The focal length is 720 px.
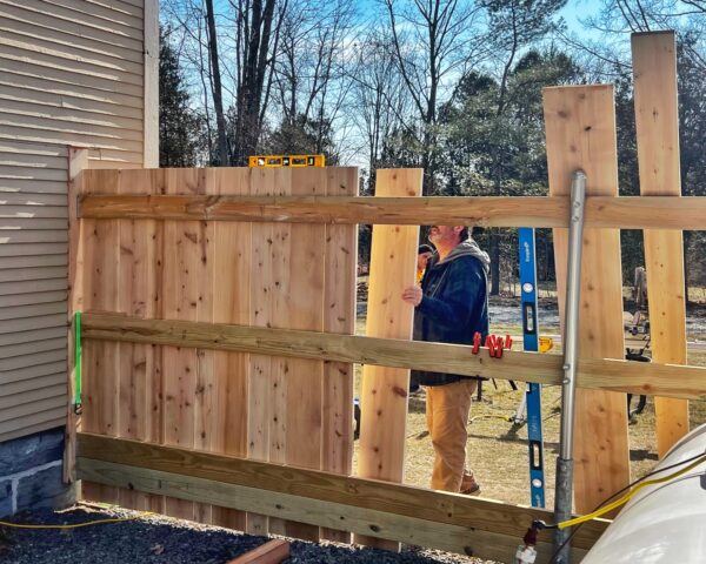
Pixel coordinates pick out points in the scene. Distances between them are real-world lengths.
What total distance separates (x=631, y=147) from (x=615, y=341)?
20294mm

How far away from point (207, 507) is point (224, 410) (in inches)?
24.2

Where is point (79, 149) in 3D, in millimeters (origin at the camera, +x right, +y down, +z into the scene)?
(-1803, -872, 4730)

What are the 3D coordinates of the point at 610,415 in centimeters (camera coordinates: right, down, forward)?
(124, 64, 347)

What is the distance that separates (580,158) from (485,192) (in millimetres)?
21673

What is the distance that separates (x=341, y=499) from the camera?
13.0 feet

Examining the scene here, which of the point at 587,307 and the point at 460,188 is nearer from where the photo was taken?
the point at 587,307

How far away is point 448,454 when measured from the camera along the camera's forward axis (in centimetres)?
436

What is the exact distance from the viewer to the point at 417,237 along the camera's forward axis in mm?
3916

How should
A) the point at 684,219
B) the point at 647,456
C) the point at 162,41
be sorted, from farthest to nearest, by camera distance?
the point at 162,41
the point at 647,456
the point at 684,219

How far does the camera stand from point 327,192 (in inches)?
155

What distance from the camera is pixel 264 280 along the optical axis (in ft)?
13.6

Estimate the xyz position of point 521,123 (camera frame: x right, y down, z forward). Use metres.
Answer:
(5.97, -5.59, 25.36)

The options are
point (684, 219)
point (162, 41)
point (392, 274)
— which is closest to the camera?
point (684, 219)

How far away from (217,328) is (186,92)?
2053cm

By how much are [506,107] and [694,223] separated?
2379 centimetres

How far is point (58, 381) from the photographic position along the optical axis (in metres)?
4.73

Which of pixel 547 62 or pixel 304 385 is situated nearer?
pixel 304 385

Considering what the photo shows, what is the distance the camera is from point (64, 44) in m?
4.65

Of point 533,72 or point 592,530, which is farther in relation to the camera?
point 533,72

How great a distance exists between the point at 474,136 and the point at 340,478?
22252 mm

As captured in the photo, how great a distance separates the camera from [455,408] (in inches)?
173

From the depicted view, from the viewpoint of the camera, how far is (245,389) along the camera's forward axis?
13.9ft
